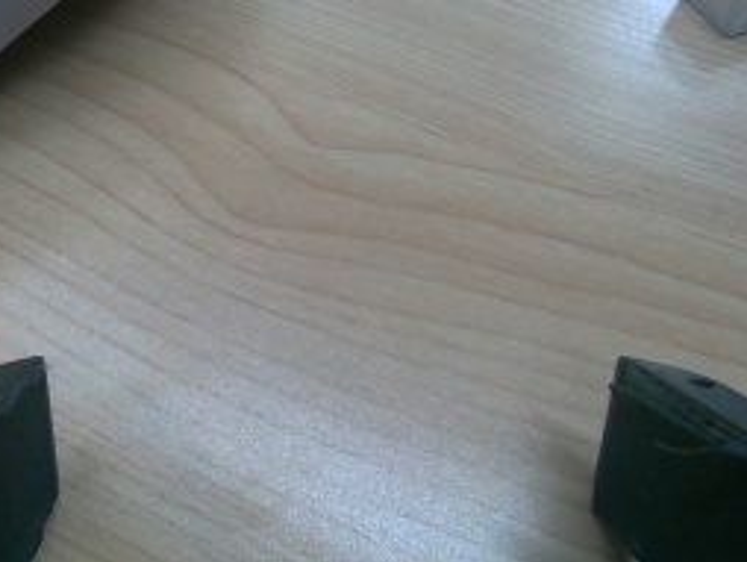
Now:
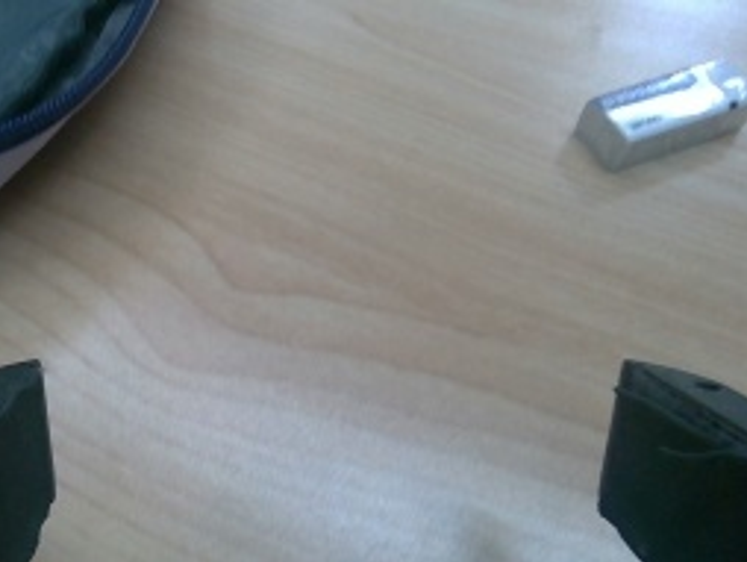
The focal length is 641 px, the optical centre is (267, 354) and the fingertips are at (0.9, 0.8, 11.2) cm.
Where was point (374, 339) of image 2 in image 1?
[476, 199]
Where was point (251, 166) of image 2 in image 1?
[322, 23]
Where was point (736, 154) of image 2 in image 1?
out of view
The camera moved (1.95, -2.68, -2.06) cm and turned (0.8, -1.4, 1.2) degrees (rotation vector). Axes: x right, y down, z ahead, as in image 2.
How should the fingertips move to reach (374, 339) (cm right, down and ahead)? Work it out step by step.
In image 1: (476, 199)
Lens distortion: small
Corrected for the turn = (476, 199) rotated by (-0.8, 1.4, -1.2) degrees = (490, 203)
Disparity in y = 203 - 339 = -136 px
Pixels from centre = 203 - 354 = -151 px
Depth = (focal length × move down - pixels from centre × move ahead) / disparity = (641 × (-2.68) - (-151) × (-2.06)) / (-136) = (-1717.88 - 311.06) / (-136) = -2028.94 / (-136) = 14.9 cm
Right of the camera = (x - centre x) × depth / focal length = (374 - 267) × 14.9 / 641 = 2.5 cm
Down from the camera = (y - centre y) × depth / focal length = (339 - 354) × 14.9 / 641 = -0.3 cm
Offset = (right, down, depth) - fingertips = (2.5, -0.3, 14.9) - (0.9, 0.8, 11.2) = (1.6, -1.1, 3.7) cm
Between the fingers? no
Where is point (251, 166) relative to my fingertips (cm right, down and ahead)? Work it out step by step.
In image 1: (322, 23)
Lens distortion: small
Corrected for the turn = (322, 23) rotated by (-0.8, 1.4, -1.2) degrees = (331, 32)
Disparity in y = 32 - 166 = -134 px
Pixels from centre = 32 - 354 = -322 px
Depth = (focal length × move down - pixels from centre × move ahead) / disparity = (641 × (-2.68) - (-322) × (-2.06)) / (-134) = (-1717.88 - 663.32) / (-134) = -2381.2 / (-134) = 17.8 cm
Right of the camera = (x - centre x) × depth / focal length = (251 - 267) × 17.8 / 641 = -0.4 cm
Down from the camera = (y - centre y) × depth / focal length = (166 - 354) × 17.8 / 641 = -5.2 cm
Offset = (right, down, depth) - fingertips = (-0.4, -5.2, 17.8) - (0.9, 0.8, 11.2) = (-1.3, -6.0, 6.6) cm
Between the fingers? no
